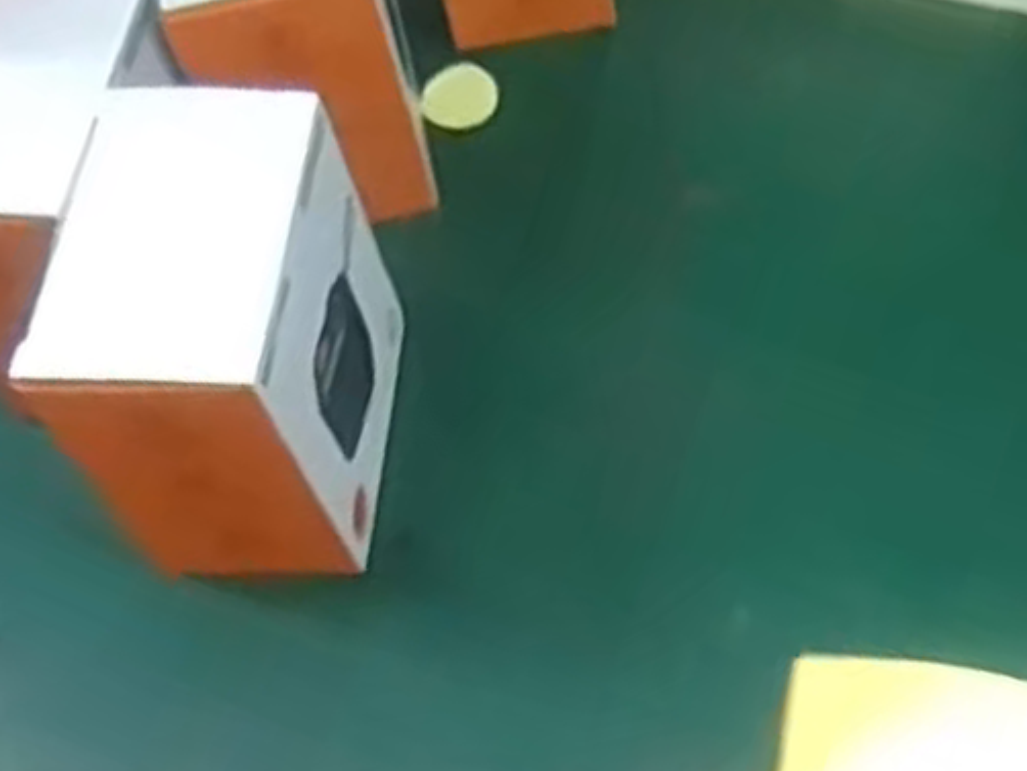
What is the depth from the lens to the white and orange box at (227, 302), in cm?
43.4
